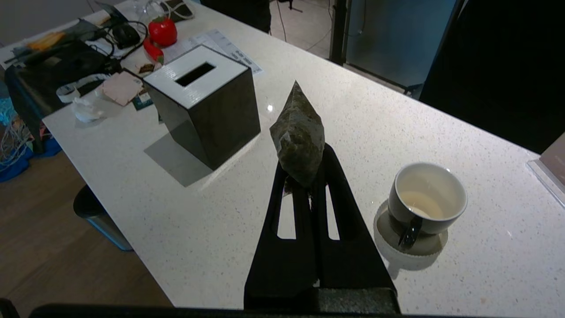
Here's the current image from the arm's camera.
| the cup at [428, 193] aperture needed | 99 mm |
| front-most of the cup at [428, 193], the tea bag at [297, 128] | the tea bag |
